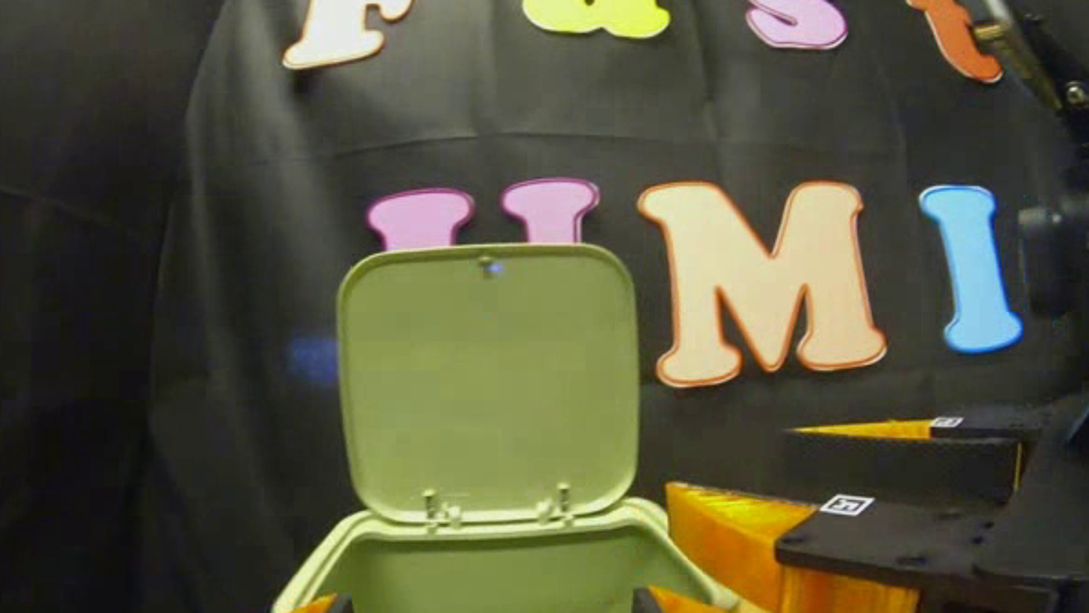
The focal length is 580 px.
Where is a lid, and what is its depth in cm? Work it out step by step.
Position in the image: (486, 329)
Edges: (340, 388), (637, 378)
Span in the image = √((637 − 340)² + (388 − 378)²) = 297 px
Actual span ≈ 18.9 cm
Depth = focal length × actual span ÷ span in the image = 580 × 18.9 ÷ 297 = 36.9 cm
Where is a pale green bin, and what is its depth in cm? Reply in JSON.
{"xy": [486, 429], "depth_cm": 36.6}
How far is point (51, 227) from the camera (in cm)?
48.7
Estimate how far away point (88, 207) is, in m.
0.550
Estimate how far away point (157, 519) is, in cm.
70.2
